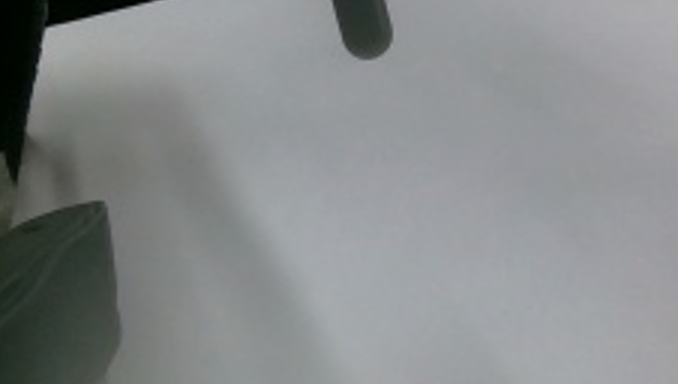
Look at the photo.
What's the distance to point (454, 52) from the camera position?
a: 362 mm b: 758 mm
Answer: a
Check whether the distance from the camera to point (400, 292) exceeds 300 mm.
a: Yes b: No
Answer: b
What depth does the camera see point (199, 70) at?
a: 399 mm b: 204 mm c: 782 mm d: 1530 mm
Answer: a
